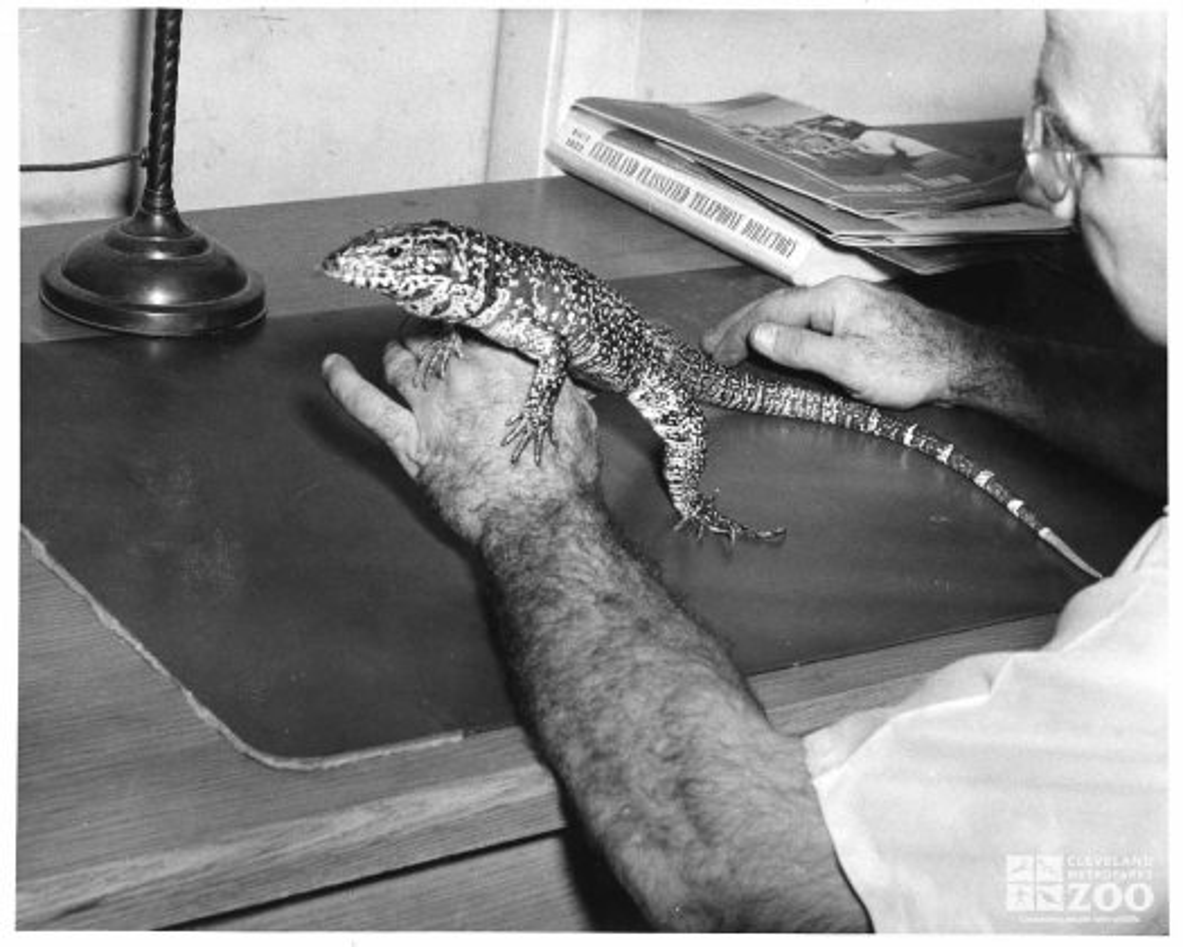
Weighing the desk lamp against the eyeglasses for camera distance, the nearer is the eyeglasses.
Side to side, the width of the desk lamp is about 0.15 m.
